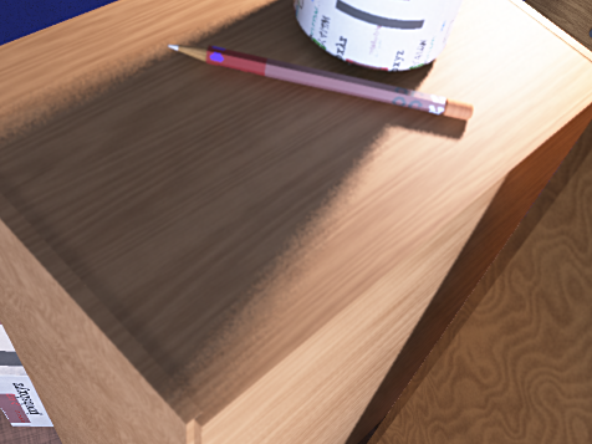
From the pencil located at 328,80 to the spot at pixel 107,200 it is ten centimetres.
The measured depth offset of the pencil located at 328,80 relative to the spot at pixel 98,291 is six centimetres.
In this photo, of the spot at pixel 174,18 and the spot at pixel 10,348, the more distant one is the spot at pixel 10,348.
